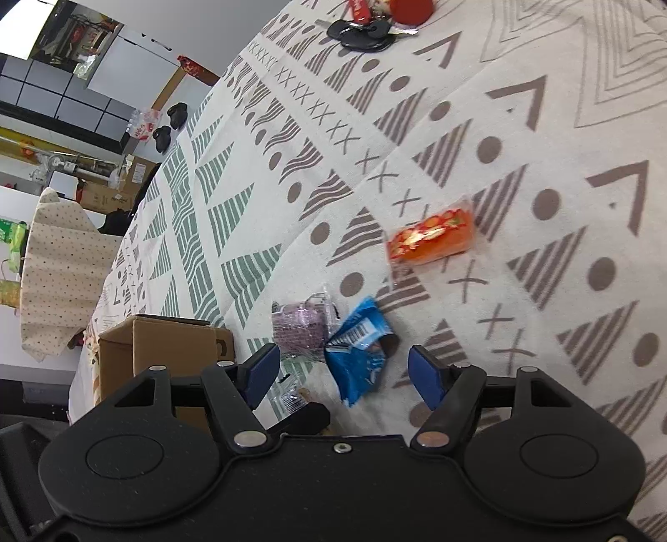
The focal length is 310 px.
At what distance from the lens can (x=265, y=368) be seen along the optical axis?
116 mm

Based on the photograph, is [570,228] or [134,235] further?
[134,235]

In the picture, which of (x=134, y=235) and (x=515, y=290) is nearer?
(x=515, y=290)

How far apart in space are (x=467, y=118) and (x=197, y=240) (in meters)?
0.301

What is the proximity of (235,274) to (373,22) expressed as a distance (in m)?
0.269

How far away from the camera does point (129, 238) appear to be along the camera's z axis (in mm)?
514

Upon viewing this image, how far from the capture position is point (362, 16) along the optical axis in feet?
0.718

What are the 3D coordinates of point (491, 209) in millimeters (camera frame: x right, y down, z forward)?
(82, -36, 154)

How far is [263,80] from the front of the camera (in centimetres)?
30.3

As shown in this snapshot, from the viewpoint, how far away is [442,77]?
0.587ft

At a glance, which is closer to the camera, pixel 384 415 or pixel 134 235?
pixel 384 415

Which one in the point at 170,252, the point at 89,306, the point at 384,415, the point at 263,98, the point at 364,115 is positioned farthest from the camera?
the point at 89,306

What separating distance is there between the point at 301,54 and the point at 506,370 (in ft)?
1.127

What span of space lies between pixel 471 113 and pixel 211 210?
0.279 metres

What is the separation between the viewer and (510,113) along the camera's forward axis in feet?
0.489

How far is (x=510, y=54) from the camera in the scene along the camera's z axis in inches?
5.82

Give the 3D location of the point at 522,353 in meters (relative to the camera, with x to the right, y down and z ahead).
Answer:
(0.090, 0.039, 0.133)

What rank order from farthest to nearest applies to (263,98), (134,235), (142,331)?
(134,235) → (263,98) → (142,331)

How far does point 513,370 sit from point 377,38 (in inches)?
10.78

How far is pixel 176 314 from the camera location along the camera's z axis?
34.8 cm

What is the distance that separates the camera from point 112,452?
0.042 meters

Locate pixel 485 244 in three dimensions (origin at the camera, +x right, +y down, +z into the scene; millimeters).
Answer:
(77, -16, 154)

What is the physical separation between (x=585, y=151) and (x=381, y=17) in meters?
0.213
